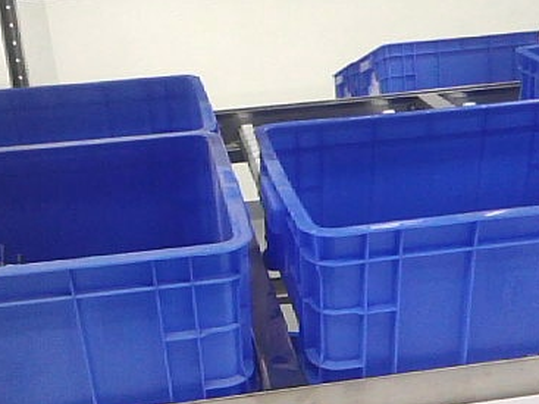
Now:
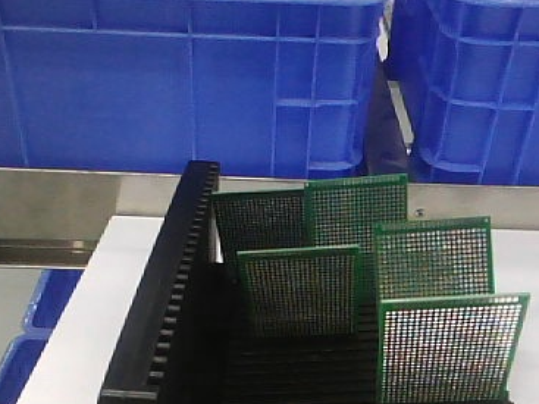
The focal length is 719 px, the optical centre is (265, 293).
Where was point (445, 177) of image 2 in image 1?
[332, 375]
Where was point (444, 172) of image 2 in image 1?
[330, 371]
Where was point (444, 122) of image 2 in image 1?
[321, 329]
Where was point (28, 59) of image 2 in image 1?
out of view
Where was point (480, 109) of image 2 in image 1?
[350, 315]
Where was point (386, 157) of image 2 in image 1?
[278, 362]
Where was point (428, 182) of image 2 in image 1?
[318, 383]
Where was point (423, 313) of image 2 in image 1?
out of view
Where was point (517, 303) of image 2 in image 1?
out of view
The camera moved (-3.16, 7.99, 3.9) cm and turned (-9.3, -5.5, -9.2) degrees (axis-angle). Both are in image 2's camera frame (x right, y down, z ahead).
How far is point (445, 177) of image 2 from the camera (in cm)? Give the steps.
Same point in image 1: (332, 375)
Lens distortion: small
With the camera's turn undone = (332, 375) rotated by (9.3, 5.5, 9.2) degrees = (397, 274)
Shift in y = 274 - 177 = 97 px
Pixels from centre = 274 - 293 = -19 px
Depth = (focal length × move down - pixels from centre × move ahead) / shift = (719 × 7.99 - (-19) × 3.9) / 97 = (5744.81 - (-74.1)) / 97 = 5818.91 / 97 = 60.0 cm
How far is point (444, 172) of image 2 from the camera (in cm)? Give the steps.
Same point in image 1: (330, 371)
Lens distortion: small
With the camera's turn undone = (330, 371) rotated by (9.3, 5.5, 9.2) degrees = (396, 270)
Shift in y = 270 - 172 = 98 px
Pixels from centre = 270 - 293 = -23 px
Depth = (focal length × move down - pixels from centre × move ahead) / shift = (719 × 7.99 - (-23) × 3.9) / 98 = (5744.81 - (-89.7)) / 98 = 5834.51 / 98 = 59.5 cm
